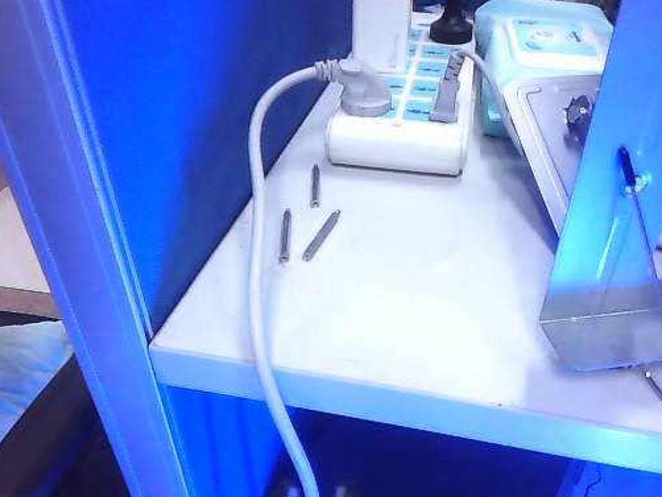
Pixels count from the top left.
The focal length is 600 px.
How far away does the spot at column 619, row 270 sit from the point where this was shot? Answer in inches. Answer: 10.4
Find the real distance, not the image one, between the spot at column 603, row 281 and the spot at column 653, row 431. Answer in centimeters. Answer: 6.7
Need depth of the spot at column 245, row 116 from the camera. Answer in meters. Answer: 0.378
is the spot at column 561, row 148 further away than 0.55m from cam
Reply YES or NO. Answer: NO
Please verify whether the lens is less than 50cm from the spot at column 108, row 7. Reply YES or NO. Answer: YES
